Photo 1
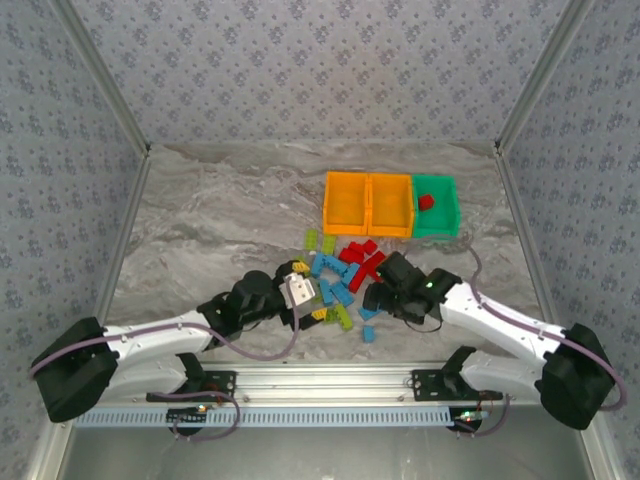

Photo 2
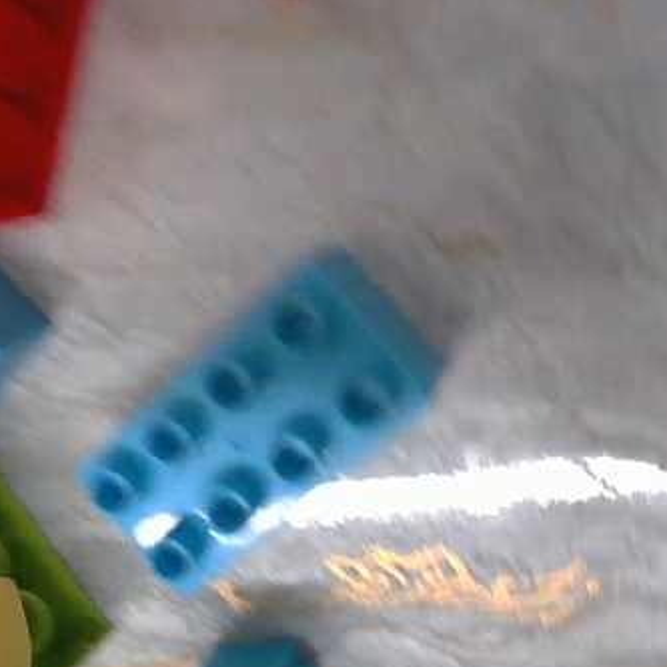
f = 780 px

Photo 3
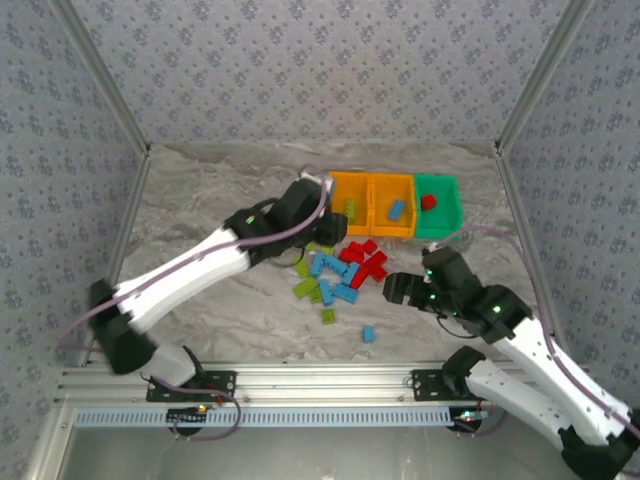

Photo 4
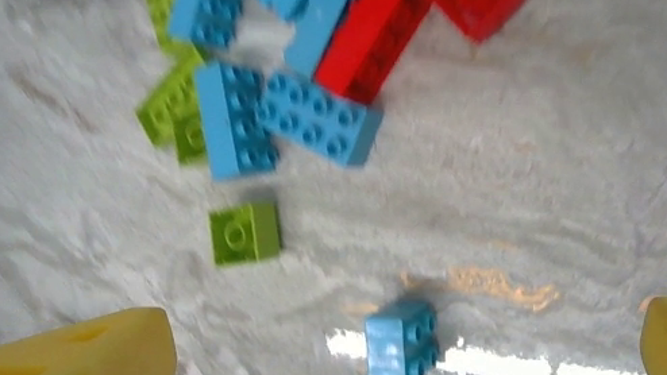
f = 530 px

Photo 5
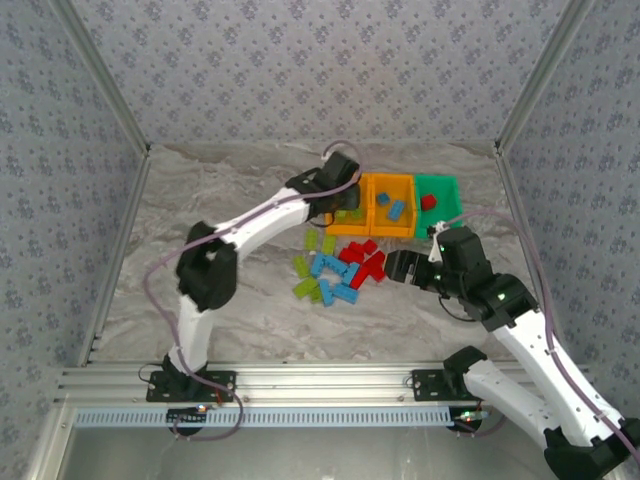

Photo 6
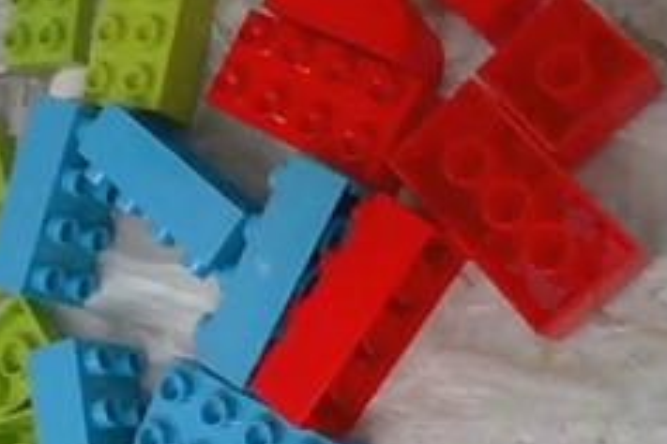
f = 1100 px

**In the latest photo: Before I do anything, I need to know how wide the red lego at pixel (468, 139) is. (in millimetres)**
Roughly 32 millimetres.

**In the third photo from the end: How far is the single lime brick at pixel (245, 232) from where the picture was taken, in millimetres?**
Depth: 284 millimetres.

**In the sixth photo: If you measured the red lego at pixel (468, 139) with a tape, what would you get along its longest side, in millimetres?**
Roughly 66 millimetres at its longest.

